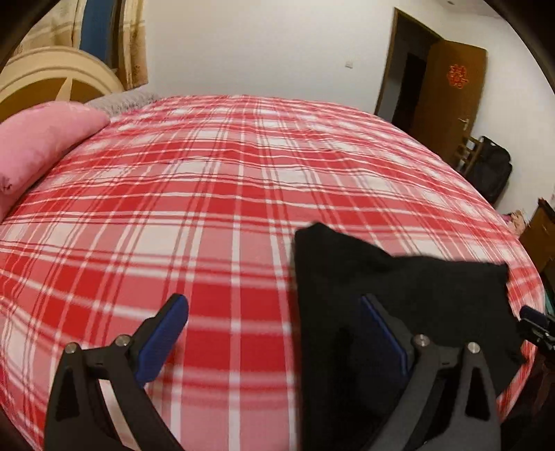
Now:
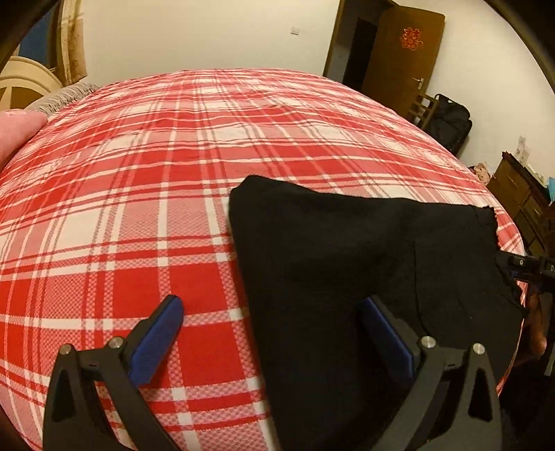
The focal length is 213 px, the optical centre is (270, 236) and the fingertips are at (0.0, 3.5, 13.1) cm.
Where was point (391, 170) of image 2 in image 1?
[425, 224]
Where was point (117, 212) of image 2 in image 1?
[195, 234]
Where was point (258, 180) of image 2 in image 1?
[321, 228]
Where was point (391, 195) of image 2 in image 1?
[421, 250]
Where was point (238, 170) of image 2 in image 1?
[297, 214]
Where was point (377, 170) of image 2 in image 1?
[413, 224]
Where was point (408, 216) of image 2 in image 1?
[432, 271]
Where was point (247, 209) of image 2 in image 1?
[311, 252]
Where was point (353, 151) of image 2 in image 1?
[395, 204]
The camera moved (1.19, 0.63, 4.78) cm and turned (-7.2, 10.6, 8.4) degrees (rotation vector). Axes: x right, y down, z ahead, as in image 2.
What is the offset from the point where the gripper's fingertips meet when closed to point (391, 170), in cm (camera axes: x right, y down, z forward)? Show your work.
In image 1: (425, 224)
Lens distortion: too large to triangulate
Estimated depth ≈ 25.8 cm
Right of the camera ≈ 17.3 cm
Down from the camera ≈ -9.4 cm
Offset = (right, down, depth) - fingertips = (17.3, -9.4, 25.8) - (0.0, 3.5, 13.1) = (17.3, -12.9, 12.7) cm
Between the fingers? no
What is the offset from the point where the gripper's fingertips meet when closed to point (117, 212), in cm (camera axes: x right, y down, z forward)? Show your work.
In image 1: (195, 234)
Lens distortion: too large to triangulate
Estimated depth ≈ 14.2 cm
Right of the camera ≈ -12.8 cm
Down from the camera ≈ -2.0 cm
Offset = (right, down, depth) - fingertips = (-12.8, -2.0, 14.2) - (0.0, 3.5, 13.1) = (-12.8, -5.5, 1.1) cm
Between the fingers? no
